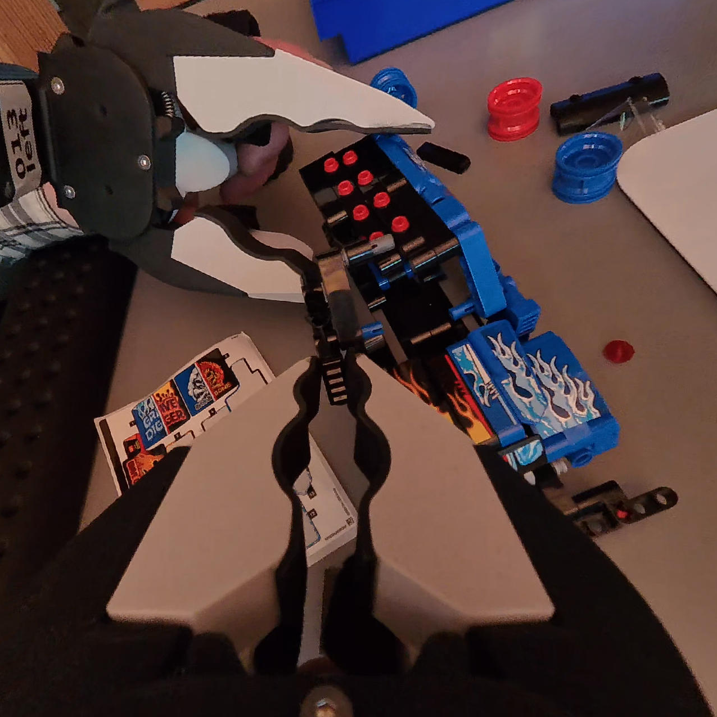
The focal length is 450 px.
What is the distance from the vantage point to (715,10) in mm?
318

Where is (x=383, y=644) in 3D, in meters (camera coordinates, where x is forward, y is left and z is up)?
(0.165, -0.009, -0.110)

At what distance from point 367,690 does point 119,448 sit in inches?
9.70

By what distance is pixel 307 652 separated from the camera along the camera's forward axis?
6.75 inches

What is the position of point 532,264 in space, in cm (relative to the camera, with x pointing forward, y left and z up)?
(24.9, -8.9, 4.7)

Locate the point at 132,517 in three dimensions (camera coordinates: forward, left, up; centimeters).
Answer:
(7.3, 3.9, -2.7)

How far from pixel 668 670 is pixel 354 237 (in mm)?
152

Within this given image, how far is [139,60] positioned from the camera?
0.18 m

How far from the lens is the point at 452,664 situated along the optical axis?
0.05 meters

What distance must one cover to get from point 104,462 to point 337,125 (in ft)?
0.70

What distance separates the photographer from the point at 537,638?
0.194ft

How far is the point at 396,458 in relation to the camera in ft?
0.30

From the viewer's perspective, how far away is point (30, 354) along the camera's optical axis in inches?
11.29

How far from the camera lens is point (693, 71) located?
0.964 feet

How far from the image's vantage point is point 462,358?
0.15 m

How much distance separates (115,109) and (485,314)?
0.550 ft
